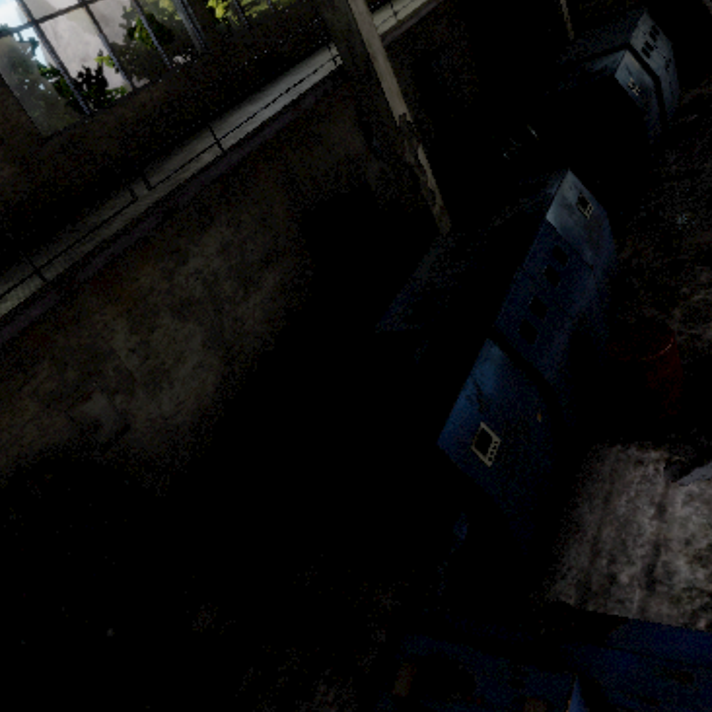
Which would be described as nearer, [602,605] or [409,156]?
[602,605]

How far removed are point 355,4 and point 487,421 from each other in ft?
20.7

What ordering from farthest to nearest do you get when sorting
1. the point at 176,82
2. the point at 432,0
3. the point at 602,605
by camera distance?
the point at 432,0 → the point at 176,82 → the point at 602,605

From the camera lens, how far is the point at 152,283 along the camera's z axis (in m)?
9.19

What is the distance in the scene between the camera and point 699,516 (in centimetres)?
567

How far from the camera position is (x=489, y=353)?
236 inches

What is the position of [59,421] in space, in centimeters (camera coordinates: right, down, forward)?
(-385, 83, 795)

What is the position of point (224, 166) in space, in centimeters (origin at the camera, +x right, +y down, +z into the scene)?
(-156, -226, 726)

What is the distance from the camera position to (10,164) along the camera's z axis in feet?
24.8

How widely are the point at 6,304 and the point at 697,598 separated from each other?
20.6 ft

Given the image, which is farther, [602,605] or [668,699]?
[602,605]

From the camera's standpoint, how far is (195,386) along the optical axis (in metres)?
9.77

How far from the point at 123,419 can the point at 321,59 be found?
7.00 metres

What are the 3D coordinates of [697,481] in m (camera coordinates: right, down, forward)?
(3.17, 1.15, 5.96)

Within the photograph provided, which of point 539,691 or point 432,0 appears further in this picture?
point 432,0

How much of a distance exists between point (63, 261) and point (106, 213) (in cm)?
154

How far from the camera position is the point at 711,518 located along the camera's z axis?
5613 millimetres

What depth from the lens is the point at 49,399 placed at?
787 centimetres

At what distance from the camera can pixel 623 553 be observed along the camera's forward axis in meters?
5.69

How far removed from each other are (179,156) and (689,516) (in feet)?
24.1

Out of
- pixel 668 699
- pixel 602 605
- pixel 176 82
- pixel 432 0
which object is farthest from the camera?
pixel 432 0

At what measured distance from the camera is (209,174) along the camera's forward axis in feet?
23.2

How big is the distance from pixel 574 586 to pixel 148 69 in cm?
2198
